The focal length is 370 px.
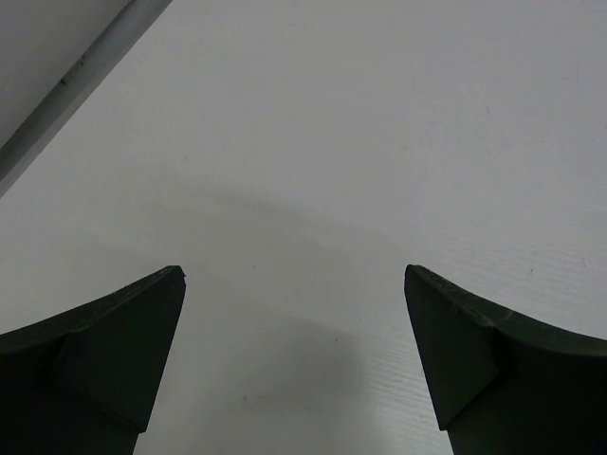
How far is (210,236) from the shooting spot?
0.738 ft

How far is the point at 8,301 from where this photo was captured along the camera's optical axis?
0.667 feet

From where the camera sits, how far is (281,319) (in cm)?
20.0

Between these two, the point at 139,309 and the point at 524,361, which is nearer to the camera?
the point at 524,361

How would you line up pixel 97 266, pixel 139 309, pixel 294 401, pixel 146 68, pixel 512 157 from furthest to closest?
pixel 146 68, pixel 512 157, pixel 97 266, pixel 294 401, pixel 139 309

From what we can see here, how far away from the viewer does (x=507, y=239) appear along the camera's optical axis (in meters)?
0.225

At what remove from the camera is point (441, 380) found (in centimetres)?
11.1

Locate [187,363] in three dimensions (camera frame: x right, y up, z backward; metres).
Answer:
(-0.061, -0.067, -0.188)

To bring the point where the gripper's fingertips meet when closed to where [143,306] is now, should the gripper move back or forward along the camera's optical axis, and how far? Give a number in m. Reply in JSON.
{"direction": "back", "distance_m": 0.035}

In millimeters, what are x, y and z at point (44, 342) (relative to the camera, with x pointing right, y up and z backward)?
(-54, -22, -75)

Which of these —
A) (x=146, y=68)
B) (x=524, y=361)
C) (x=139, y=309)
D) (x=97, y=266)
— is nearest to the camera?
(x=524, y=361)

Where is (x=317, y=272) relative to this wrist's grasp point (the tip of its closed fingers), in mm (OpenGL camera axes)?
(12, -7, -64)

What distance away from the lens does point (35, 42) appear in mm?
327

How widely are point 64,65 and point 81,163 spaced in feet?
0.579

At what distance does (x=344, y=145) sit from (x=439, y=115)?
0.079 m

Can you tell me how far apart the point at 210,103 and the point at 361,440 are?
24.6 cm

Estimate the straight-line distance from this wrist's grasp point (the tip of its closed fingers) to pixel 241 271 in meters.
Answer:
0.072

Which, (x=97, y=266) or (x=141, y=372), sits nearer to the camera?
(x=141, y=372)

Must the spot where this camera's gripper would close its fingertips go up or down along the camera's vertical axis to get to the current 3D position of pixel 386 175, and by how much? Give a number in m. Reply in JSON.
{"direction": "up", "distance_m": 0.054}

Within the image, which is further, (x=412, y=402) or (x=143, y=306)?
(x=412, y=402)

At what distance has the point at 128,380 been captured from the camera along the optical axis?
0.345ft

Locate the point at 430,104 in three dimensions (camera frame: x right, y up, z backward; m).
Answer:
(0.095, 0.098, -0.283)

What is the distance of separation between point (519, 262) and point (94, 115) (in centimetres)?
31.0

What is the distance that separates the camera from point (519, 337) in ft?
0.244

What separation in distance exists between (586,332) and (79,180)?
1.046 feet

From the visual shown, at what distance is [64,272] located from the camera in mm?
212

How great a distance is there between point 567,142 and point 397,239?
0.155 m
